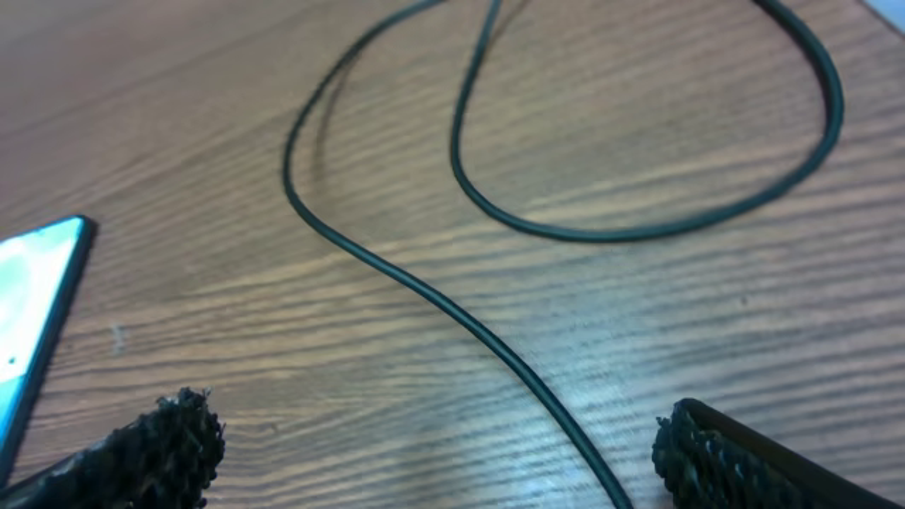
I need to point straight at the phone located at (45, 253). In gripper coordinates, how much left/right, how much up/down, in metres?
Shift 0.25 metres left and 0.04 metres down.
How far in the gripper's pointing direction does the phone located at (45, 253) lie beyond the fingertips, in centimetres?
Close to 18 centimetres.
